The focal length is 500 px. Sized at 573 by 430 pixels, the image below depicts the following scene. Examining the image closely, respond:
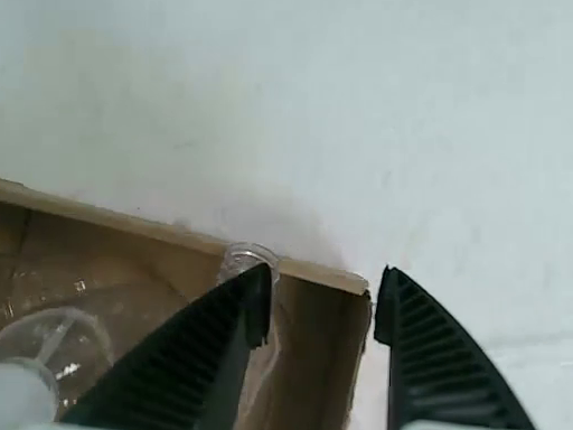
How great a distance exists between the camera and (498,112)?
0.856 feet

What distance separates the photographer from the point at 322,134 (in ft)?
0.852

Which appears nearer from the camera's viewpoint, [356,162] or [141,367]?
[141,367]

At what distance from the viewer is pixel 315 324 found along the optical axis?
0.242 meters

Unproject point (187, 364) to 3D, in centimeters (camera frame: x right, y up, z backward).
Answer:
(-1.9, -2.9, -9.9)

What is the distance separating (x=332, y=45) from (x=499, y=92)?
91mm

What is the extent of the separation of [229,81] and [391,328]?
18.6 cm

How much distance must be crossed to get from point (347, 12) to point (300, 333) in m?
0.169

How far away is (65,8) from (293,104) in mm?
132

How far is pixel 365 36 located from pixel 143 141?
128 millimetres

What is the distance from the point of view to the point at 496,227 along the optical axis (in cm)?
25.2

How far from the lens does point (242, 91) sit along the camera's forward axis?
0.264 metres

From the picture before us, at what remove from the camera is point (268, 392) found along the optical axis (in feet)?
0.790

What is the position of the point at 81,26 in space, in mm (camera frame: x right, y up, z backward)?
(-108, 99, -272)

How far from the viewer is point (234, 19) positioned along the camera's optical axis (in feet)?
0.890

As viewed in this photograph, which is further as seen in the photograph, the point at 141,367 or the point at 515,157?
the point at 515,157

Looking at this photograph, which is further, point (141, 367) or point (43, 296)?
point (43, 296)

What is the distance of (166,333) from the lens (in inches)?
4.23

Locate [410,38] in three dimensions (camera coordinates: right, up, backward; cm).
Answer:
(6.6, 9.3, -26.8)

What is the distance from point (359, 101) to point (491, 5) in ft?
0.293

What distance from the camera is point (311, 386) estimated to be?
0.241 meters
